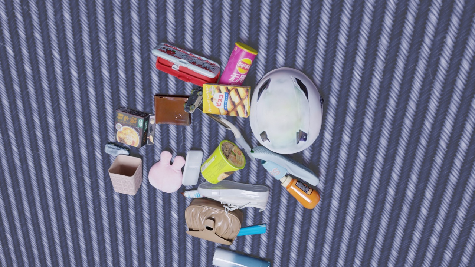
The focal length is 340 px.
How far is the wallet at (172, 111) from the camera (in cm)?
111.2
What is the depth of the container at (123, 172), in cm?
118.1
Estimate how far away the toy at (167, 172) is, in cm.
118.1
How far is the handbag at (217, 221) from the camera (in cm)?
119.8
